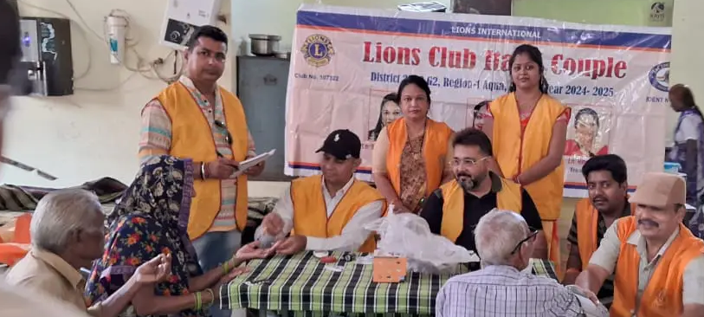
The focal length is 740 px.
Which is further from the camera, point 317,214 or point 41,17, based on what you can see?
point 41,17

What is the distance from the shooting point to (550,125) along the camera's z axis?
3.74m

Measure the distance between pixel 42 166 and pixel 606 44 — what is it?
152 inches

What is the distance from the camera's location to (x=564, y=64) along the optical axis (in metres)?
4.35

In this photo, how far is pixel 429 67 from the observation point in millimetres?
4434

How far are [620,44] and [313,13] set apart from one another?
71.6 inches

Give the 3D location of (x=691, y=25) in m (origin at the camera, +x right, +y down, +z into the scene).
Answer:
(3.23, -1.27, 6.85)

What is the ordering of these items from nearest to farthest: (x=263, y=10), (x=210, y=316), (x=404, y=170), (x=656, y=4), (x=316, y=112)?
1. (x=210, y=316)
2. (x=404, y=170)
3. (x=316, y=112)
4. (x=263, y=10)
5. (x=656, y=4)

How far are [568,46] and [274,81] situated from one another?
1.92 m

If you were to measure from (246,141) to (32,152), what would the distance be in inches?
96.0

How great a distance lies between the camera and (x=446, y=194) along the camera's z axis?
3.28m

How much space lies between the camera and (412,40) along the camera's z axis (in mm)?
4416

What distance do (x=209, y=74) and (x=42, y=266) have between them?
4.63 ft

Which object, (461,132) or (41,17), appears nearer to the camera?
(461,132)

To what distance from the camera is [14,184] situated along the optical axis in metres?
5.23

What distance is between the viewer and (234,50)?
5.01 m

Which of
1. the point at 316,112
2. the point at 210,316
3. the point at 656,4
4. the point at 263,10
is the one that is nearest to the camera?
the point at 210,316

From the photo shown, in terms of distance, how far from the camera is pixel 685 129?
5.52 meters

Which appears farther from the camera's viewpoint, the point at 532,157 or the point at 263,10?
the point at 263,10

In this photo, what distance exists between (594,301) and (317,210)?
51.9 inches

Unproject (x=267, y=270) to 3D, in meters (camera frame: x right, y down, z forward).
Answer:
(-0.32, 0.43, 2.86)

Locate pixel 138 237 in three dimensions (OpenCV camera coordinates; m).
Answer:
(-0.73, 0.27, 2.62)

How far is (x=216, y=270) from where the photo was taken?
9.69 ft
